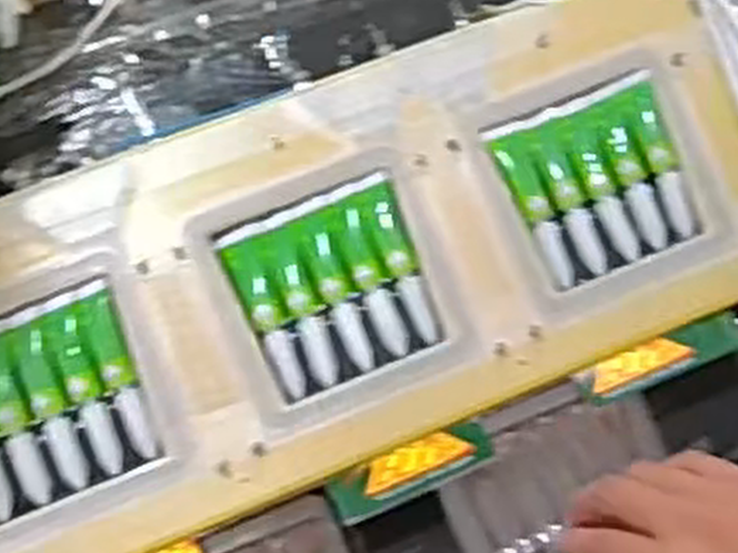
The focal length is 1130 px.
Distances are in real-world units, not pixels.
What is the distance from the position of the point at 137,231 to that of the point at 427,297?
0.134 metres

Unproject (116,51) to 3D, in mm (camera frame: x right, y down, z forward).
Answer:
(-122, -109, 569)

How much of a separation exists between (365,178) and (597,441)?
16.3 cm

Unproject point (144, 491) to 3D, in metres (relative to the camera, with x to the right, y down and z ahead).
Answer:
(-0.098, 0.094, 0.500)

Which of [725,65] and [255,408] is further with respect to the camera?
[725,65]

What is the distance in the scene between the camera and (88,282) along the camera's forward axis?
516mm

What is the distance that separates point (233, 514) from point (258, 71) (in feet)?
0.728

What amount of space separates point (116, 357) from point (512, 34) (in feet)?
0.777

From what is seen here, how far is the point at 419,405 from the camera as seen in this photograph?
51.3 centimetres

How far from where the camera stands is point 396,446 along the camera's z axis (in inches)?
19.99

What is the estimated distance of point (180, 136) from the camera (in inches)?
20.88

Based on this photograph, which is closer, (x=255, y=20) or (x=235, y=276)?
(x=235, y=276)

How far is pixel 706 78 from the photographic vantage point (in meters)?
0.542

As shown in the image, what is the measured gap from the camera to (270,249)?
523 millimetres

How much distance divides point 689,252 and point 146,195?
253 millimetres

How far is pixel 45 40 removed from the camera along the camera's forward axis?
0.564 meters

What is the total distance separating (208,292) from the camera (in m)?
0.515

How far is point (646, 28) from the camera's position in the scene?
54.6cm

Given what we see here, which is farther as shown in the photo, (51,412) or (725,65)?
(725,65)

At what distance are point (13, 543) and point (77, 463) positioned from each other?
4.2cm

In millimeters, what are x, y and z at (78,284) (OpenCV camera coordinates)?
(-129, 4, 516)
